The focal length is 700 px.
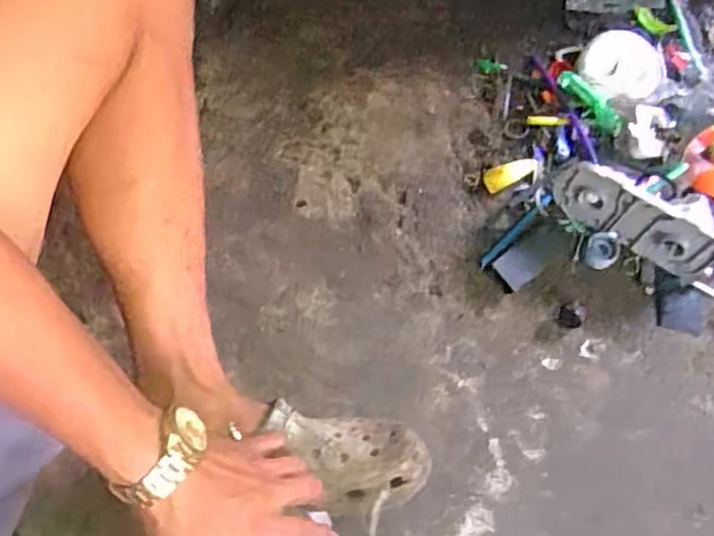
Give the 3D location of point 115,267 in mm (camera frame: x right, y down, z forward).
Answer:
(-187, 0, 547)

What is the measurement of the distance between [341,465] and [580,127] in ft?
1.579

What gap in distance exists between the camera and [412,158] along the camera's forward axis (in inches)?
32.50

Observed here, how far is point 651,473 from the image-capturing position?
0.676m

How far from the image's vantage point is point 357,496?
1.940ft

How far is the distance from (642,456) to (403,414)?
0.786 ft

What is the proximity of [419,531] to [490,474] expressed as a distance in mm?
90

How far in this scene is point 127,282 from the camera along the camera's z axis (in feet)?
1.819

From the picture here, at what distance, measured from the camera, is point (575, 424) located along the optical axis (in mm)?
702

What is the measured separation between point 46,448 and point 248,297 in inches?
11.55

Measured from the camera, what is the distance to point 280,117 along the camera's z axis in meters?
0.847

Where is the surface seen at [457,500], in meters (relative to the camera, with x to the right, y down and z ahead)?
(0.096, 0.224, 0.670)

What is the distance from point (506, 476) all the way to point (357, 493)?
6.77 inches

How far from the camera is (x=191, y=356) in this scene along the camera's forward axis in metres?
0.591

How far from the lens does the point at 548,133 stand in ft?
2.674

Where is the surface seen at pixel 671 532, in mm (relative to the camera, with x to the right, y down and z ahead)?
(297, 249, 652)

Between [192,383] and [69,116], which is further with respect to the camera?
[192,383]

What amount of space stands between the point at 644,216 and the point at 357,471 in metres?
0.396

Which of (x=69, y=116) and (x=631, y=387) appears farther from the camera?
(x=631, y=387)

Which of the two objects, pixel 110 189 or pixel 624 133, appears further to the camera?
pixel 624 133

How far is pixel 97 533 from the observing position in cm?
66.4

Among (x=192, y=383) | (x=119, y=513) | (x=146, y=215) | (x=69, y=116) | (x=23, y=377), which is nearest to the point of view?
(x=23, y=377)

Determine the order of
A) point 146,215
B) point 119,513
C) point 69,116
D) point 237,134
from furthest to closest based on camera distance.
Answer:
1. point 237,134
2. point 119,513
3. point 146,215
4. point 69,116
